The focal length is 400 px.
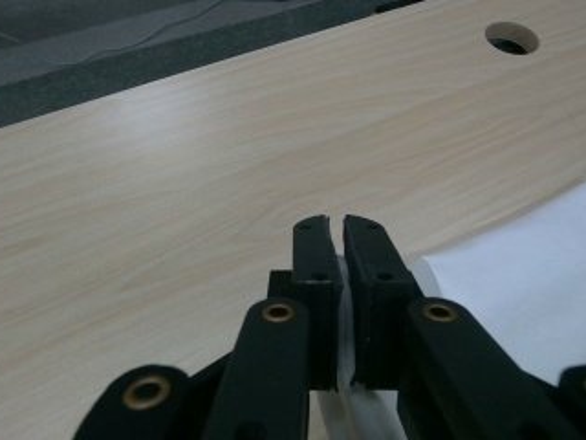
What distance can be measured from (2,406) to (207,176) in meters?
0.172

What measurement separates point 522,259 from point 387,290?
0.211 m

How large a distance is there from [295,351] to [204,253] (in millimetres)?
197

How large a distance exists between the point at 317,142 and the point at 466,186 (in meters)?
0.111

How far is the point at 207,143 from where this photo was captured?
297 millimetres

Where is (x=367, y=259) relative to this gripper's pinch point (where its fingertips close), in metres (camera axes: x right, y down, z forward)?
(0.003, 0.002, -0.028)

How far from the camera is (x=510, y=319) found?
0.221 metres

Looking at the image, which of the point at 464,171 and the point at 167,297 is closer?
the point at 167,297

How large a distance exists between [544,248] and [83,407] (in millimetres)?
284

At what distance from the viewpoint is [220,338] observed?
224 millimetres

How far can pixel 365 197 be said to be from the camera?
0.273m

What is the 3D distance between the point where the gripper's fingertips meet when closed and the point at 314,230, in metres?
0.011

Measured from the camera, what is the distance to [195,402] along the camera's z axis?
59 millimetres

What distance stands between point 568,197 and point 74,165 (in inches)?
13.79

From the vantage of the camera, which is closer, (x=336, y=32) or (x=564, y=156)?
(x=564, y=156)

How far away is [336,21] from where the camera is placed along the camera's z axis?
154.0cm

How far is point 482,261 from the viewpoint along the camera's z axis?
241mm

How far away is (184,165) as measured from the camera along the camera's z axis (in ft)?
0.940

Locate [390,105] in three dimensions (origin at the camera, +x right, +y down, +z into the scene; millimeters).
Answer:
(79, -93, 318)

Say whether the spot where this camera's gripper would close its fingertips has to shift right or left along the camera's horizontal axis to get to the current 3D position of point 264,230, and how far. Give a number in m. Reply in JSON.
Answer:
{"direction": "left", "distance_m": 0.032}

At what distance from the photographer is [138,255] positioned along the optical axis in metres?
0.250

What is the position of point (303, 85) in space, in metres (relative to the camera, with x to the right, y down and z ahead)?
(0.009, -0.112, 0.330)

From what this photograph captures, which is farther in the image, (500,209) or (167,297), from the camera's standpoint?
(500,209)

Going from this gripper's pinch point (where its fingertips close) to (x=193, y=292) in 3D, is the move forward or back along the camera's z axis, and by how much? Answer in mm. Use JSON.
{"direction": "forward", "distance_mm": 125}

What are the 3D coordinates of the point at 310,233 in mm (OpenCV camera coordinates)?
(4, 3, 101)

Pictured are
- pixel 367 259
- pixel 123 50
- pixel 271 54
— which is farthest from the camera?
pixel 123 50

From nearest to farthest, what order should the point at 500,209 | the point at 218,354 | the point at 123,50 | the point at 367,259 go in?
the point at 367,259 → the point at 218,354 → the point at 500,209 → the point at 123,50
